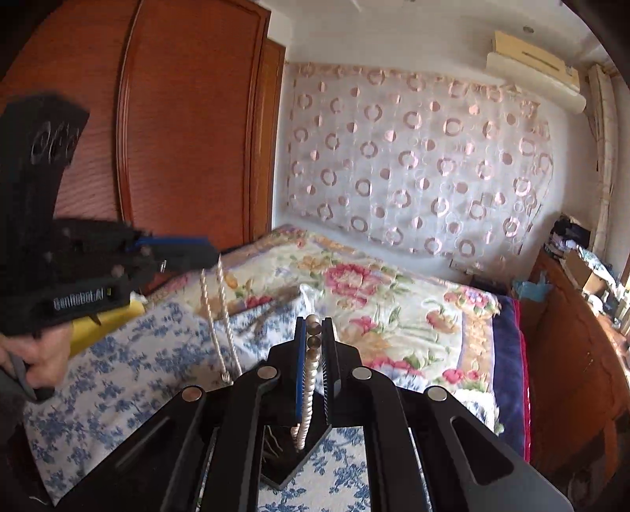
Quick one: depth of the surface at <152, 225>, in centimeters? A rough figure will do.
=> Depth: 83 centimeters.
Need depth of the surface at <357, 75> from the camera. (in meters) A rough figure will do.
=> 1.50 meters from the camera.
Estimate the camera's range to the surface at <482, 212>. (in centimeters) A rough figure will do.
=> Around 149 centimeters.
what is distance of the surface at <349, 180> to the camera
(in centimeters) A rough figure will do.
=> Maybe 193 centimeters.
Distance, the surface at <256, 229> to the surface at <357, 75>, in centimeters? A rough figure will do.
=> That's roughly 150 centimeters.
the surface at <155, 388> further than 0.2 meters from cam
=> yes
